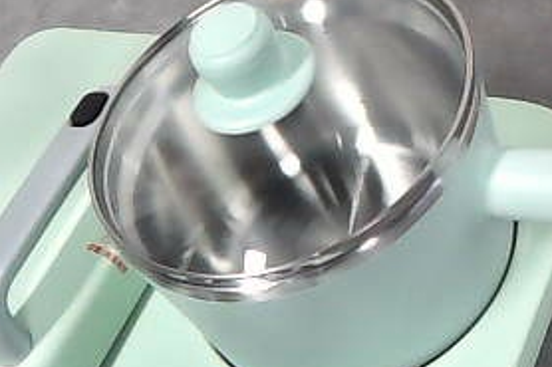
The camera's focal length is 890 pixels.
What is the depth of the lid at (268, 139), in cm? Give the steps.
True span ≈ 15.5 cm
Endpoints: (105, 225), (467, 35)
Apparent span = √((467 - 105)² + (225 - 35)²) = 409 px
Depth = focal length · true span / apparent span = 890 · 15.5 / 409 = 33.7 cm
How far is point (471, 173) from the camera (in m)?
0.316
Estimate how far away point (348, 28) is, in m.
0.362
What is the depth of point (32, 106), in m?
0.507
